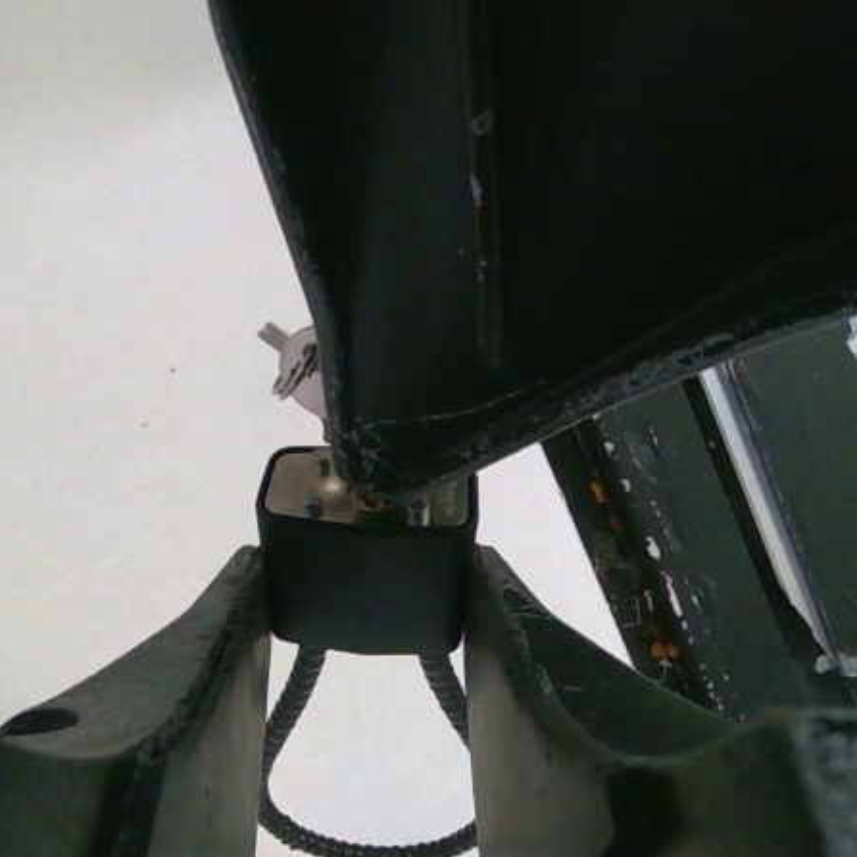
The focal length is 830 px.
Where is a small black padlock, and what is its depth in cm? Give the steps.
Location: (366, 556)
Edges: (259, 542), (471, 563)
Span in the image = sqrt((471 - 259)**2 + (563 - 542)**2) = 213 px
Physical span ~ 3.3 cm
Depth = focal length * physical span / span in the image = 830 * 3.3 / 213 = 12.9 cm
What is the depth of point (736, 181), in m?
0.07
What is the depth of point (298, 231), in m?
0.09
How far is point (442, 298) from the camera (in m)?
0.09
